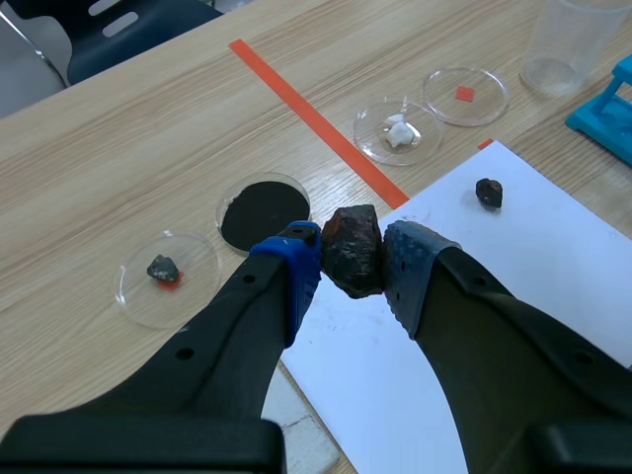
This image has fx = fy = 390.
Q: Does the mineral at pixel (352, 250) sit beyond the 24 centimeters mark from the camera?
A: no
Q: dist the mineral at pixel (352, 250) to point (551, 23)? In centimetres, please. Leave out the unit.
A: 38
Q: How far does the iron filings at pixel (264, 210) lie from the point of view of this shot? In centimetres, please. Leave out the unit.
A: 37
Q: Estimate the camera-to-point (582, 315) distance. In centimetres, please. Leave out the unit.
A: 30
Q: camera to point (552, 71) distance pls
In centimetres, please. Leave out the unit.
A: 40
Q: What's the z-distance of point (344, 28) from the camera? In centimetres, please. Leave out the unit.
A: 50
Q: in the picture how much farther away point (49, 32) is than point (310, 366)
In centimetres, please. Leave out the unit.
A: 72
